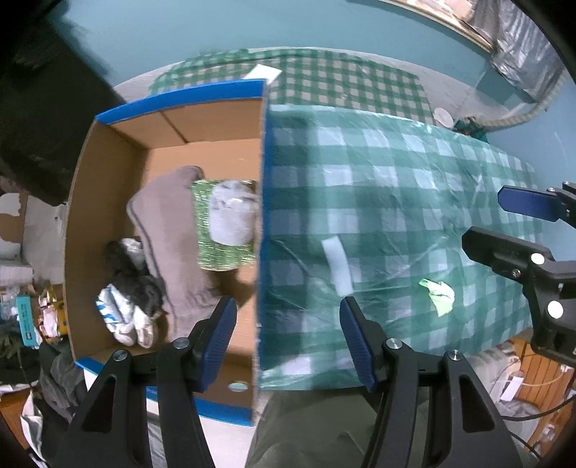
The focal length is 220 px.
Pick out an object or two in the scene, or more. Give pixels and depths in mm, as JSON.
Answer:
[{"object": "glittery green cloth", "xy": [212, 252], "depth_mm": 204}, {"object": "grey towel", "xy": [165, 230], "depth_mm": 210}, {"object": "blue-sided cardboard box", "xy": [108, 179], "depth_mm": 213}, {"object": "white strip", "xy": [336, 265], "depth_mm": 246}]

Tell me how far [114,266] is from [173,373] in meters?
0.210

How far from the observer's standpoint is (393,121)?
270 mm

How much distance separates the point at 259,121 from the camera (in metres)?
0.222

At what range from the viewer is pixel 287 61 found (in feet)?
2.038

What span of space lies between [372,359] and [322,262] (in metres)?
0.188

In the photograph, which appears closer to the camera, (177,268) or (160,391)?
(160,391)

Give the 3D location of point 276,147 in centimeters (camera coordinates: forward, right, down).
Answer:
(26.7, -1.3, -12.3)

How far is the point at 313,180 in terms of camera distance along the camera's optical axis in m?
0.264

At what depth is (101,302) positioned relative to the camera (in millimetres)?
186

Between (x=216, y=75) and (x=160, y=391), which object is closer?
(x=160, y=391)

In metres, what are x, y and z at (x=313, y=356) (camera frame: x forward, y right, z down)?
(0.245, 0.032, 0.140)

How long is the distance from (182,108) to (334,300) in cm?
27.9

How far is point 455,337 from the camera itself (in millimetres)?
241

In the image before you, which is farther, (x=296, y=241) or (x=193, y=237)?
(x=296, y=241)

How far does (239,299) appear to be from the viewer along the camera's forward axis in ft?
0.818

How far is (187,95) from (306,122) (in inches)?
6.45

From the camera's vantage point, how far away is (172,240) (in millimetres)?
204
